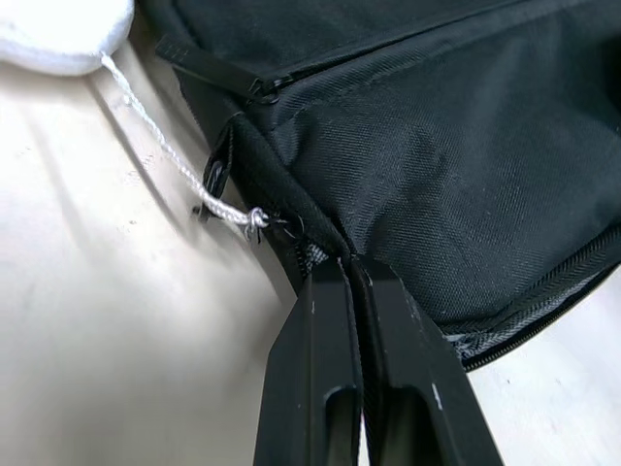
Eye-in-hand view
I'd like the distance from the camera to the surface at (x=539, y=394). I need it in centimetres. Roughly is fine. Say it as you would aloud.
Fourteen centimetres

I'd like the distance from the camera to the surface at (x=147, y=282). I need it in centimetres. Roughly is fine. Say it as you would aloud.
Eleven centimetres

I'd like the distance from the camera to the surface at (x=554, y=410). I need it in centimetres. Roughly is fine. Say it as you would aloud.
Fourteen centimetres

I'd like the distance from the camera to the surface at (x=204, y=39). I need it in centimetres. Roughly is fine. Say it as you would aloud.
Eleven centimetres

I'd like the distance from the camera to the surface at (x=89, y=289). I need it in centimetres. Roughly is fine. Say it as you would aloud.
Ten centimetres

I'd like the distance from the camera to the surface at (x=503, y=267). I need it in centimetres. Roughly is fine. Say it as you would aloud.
Eleven centimetres

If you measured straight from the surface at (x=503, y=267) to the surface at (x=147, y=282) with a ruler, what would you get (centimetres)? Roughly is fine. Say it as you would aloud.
Ten centimetres

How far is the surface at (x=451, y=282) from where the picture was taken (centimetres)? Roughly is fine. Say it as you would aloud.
Ten centimetres

